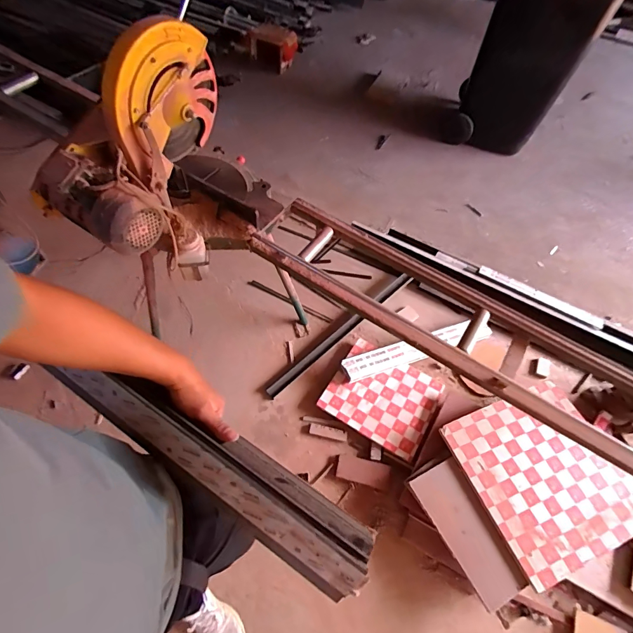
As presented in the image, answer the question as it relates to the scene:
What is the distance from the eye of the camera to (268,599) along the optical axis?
1286 millimetres

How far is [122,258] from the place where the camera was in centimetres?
199.7

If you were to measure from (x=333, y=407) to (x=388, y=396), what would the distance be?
9.47 inches

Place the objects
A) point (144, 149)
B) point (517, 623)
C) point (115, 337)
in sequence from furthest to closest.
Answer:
1. point (517, 623)
2. point (144, 149)
3. point (115, 337)

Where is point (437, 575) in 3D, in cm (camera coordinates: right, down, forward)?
(41.2, 88.8, 130.0)

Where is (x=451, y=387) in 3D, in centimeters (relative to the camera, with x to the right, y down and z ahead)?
(58.4, 30.9, 165.4)

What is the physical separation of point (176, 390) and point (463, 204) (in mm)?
2231

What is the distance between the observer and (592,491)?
1.344 m

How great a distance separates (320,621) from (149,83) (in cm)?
164.9

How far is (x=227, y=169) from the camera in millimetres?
1302

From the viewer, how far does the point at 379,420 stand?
1.531 metres

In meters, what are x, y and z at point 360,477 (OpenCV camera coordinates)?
(0.168, 0.610, 1.437)

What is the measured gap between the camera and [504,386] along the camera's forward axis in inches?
36.40

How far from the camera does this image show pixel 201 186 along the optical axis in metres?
1.180

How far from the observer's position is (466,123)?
246.3 cm

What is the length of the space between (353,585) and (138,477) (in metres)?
0.312

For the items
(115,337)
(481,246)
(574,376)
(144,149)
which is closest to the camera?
(115,337)

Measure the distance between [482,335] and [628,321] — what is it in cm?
86.5

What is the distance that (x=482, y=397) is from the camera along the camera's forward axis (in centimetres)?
165.9

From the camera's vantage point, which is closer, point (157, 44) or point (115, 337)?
point (115, 337)

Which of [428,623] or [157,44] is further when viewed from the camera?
[428,623]

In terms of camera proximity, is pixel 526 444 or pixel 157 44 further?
pixel 526 444

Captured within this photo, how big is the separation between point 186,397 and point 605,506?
1.504 metres
